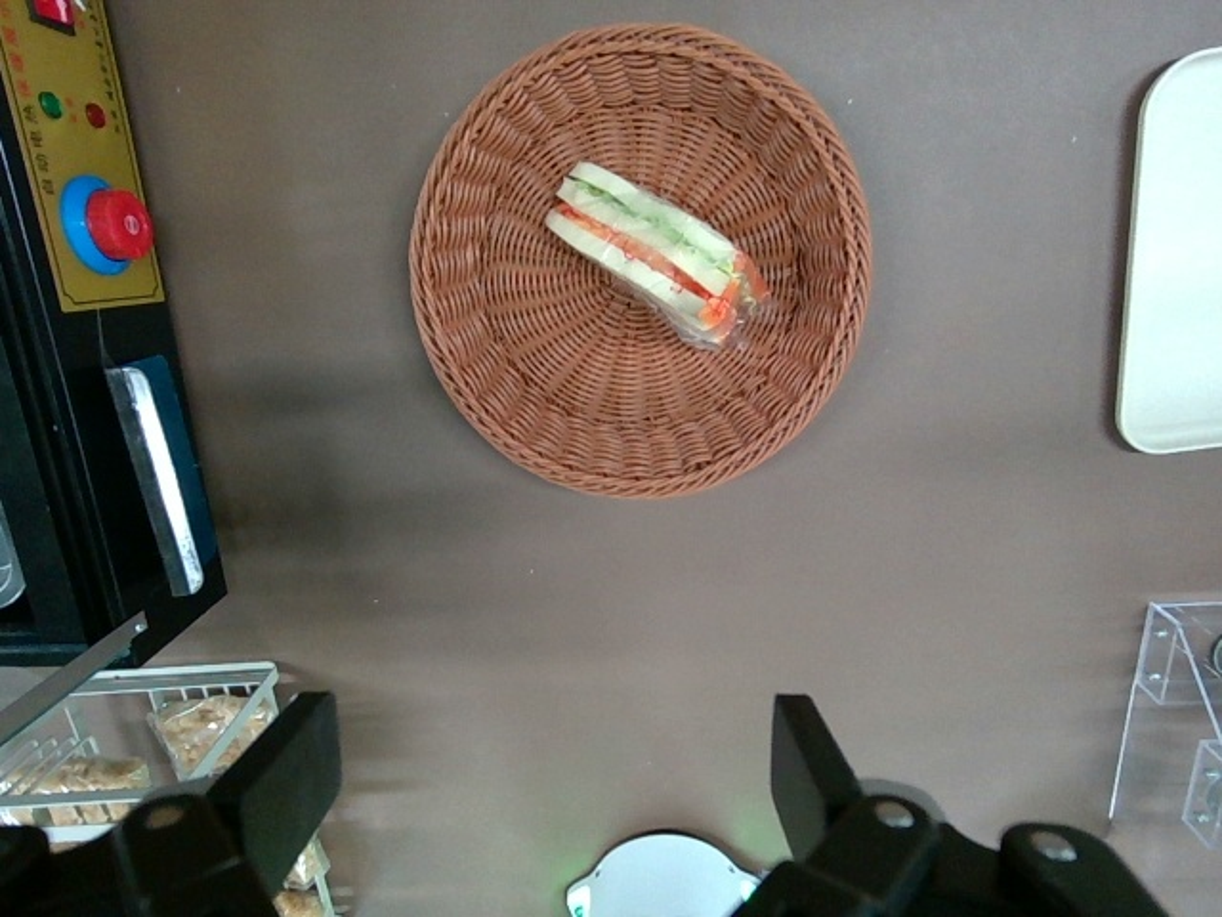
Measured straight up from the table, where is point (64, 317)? It's 12.0 cm up.
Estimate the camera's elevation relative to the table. It's 54.0 cm up.
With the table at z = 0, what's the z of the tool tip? The drop is 40.4 cm.
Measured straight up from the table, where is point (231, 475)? Its height is 0.0 cm.
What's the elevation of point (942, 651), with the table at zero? Its height is 0.0 cm.
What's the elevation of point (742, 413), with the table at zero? It's 2.9 cm up.
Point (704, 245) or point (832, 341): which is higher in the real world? Point (704, 245) is higher.
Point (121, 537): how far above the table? Its height is 12.7 cm.
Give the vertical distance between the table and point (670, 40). It's 5.6 cm up.
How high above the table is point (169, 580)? It's 12.0 cm up.
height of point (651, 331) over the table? It's 1.5 cm up.
